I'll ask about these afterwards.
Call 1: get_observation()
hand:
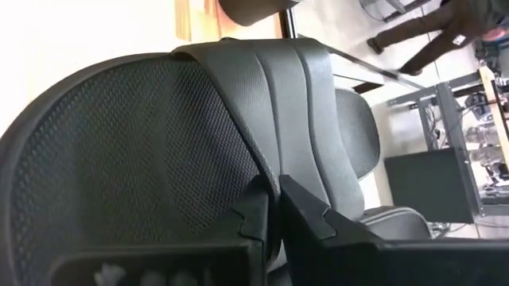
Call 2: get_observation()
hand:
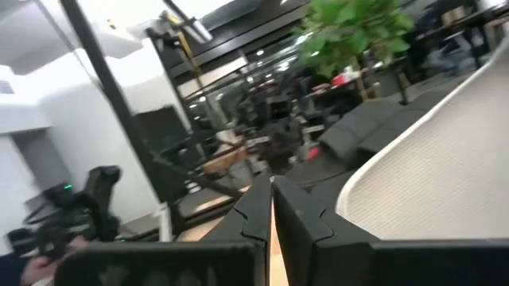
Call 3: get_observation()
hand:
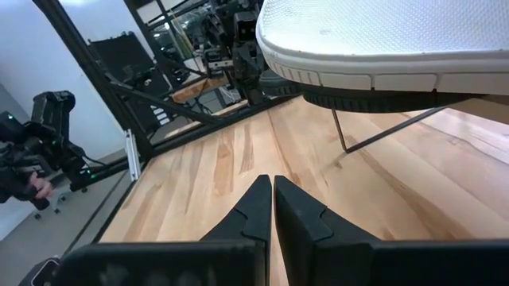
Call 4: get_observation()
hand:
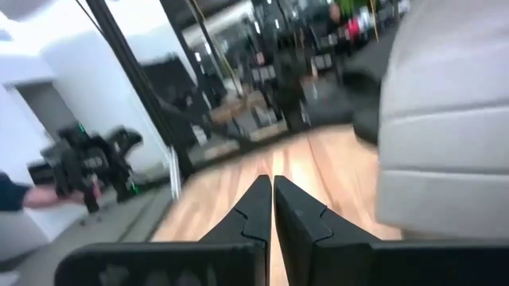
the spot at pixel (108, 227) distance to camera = 3.07 metres.
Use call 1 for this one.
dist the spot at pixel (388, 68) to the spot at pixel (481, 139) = 1.19 metres.
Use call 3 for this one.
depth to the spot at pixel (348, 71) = 0.15 metres.
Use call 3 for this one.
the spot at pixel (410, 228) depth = 0.26 metres.
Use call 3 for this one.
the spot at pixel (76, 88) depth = 3.81 metres.
